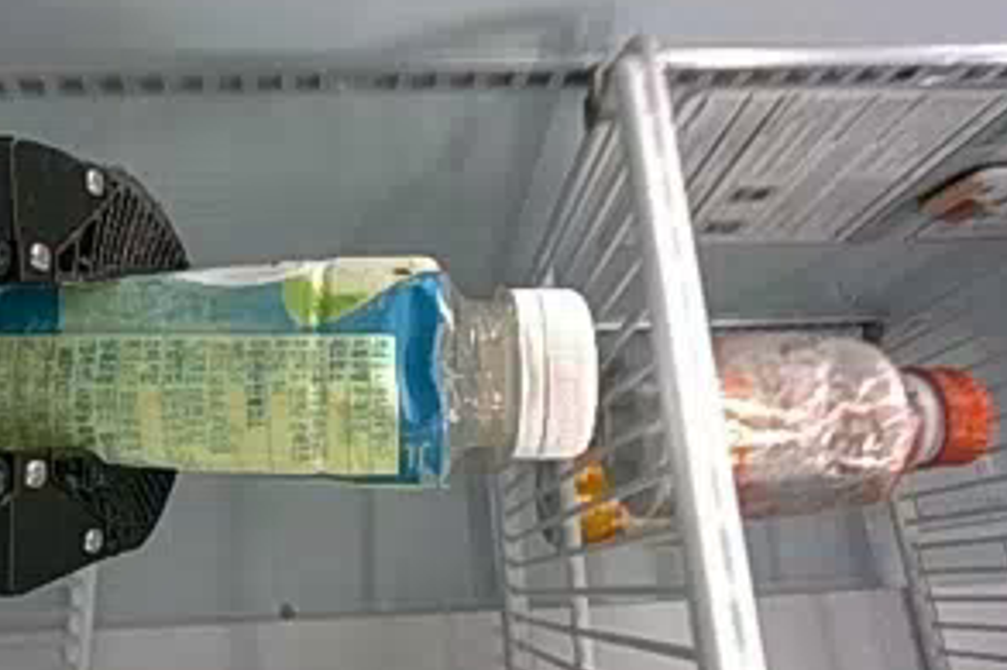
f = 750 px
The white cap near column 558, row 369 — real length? 3.3 cm
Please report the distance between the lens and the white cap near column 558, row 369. 14.2 cm
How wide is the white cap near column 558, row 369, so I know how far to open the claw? 1.6 cm
